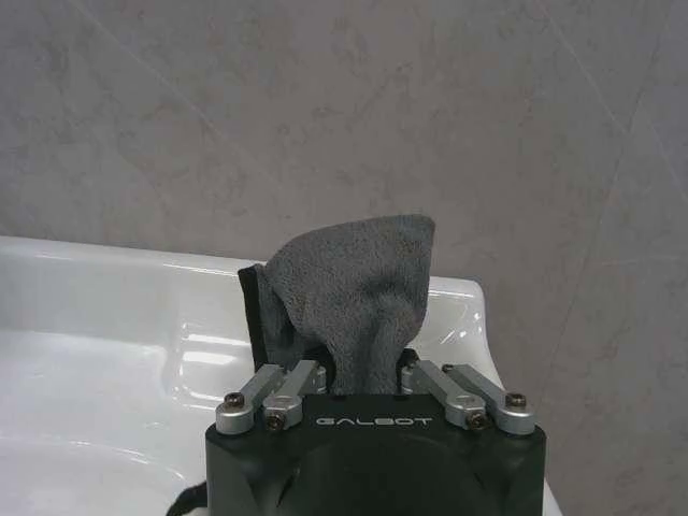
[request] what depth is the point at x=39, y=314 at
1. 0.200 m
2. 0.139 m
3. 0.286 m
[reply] 3
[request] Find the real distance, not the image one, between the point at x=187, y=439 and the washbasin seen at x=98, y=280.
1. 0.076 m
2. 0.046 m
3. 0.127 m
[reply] 3
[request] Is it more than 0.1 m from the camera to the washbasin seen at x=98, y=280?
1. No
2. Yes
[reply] 2
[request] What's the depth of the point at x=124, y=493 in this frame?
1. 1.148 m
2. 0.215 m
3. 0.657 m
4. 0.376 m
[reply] 2
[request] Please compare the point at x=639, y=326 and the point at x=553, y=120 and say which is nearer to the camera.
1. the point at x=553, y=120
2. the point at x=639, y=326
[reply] 1
